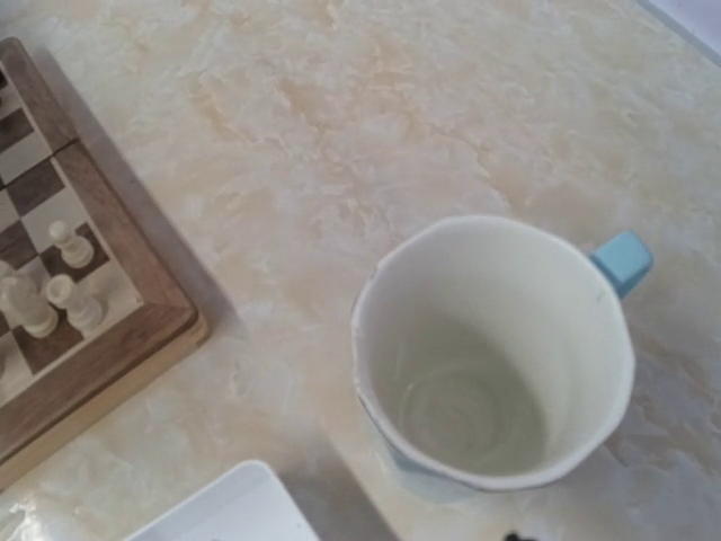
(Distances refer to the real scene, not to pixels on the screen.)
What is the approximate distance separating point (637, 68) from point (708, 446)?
25.6 cm

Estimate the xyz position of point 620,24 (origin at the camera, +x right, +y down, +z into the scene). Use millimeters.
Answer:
(197, -184, 386)

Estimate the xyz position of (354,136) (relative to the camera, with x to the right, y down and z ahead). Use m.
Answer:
(-0.001, -0.080, 0.338)

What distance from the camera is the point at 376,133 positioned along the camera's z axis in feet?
1.111

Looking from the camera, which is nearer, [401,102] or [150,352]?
[150,352]

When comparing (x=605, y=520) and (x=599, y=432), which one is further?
(x=605, y=520)

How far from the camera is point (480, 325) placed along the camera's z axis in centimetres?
22.2

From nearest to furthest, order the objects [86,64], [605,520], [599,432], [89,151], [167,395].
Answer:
[599,432] < [605,520] < [167,395] < [89,151] < [86,64]

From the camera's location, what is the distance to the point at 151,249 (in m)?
0.277

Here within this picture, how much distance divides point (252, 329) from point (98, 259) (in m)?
0.086

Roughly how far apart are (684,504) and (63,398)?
0.952 ft

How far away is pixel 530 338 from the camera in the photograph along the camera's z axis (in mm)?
210

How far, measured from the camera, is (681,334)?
0.273 meters

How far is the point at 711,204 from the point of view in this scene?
0.310 metres

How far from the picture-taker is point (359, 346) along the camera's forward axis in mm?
160

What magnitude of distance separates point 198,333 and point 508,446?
15.1cm

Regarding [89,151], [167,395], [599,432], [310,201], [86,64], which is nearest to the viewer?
[599,432]

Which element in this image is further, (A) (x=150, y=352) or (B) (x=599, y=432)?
(A) (x=150, y=352)

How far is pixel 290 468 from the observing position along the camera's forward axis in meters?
0.251

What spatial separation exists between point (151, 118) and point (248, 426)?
21.0 cm

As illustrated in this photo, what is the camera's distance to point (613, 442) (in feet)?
0.820

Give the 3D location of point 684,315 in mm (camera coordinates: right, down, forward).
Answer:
(174, 23, 278)

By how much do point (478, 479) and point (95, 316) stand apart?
0.639 feet
